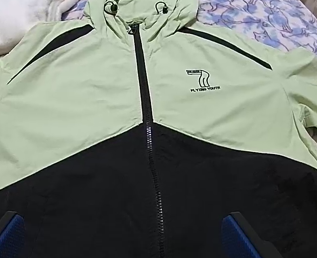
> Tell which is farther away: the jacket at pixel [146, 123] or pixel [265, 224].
the jacket at pixel [146, 123]
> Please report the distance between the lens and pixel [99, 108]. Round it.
37 cm
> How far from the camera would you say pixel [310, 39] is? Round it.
54 cm
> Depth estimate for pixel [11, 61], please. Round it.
41 cm
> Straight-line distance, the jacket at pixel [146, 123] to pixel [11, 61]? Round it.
29 cm
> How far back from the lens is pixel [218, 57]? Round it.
45 cm
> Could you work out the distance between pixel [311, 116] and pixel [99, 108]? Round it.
35 cm
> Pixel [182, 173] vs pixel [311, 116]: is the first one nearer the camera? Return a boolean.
true
